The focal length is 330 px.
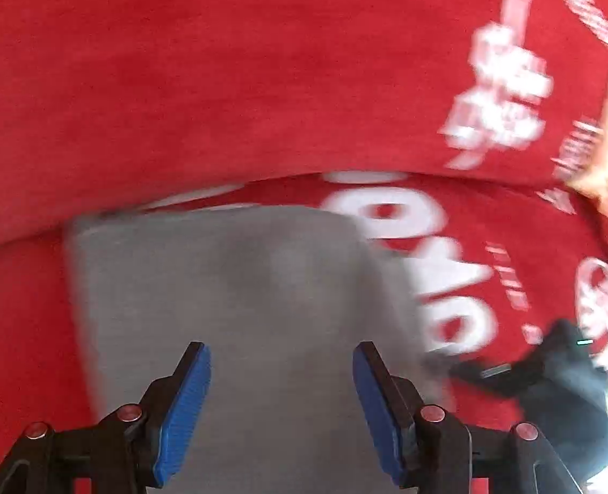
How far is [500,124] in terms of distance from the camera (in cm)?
29.9

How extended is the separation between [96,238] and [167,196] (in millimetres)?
67

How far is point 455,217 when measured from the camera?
0.369m

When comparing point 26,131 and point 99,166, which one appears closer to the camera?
point 26,131

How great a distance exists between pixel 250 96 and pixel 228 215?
0.107 meters

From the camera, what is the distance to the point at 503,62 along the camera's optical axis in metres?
0.228

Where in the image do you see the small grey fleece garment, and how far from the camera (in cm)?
(236,284), 23.9 cm

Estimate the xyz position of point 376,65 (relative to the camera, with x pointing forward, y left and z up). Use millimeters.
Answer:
(197, -51, 124)

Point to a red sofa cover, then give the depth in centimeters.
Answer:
(225, 57), 15.9 centimeters

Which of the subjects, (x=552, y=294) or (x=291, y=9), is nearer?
(x=291, y=9)

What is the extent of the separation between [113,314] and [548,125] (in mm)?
531

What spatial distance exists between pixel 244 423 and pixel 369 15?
0.271 m

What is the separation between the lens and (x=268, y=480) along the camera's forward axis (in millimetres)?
173

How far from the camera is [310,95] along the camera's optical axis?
20.0cm

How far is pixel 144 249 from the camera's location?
23.2 cm

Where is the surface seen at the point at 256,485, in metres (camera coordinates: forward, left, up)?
(0.169, 0.028, -0.151)

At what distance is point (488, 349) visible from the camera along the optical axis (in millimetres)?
277

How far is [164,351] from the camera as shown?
19.9 centimetres

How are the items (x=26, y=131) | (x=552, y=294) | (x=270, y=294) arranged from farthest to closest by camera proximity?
(x=552, y=294) → (x=270, y=294) → (x=26, y=131)
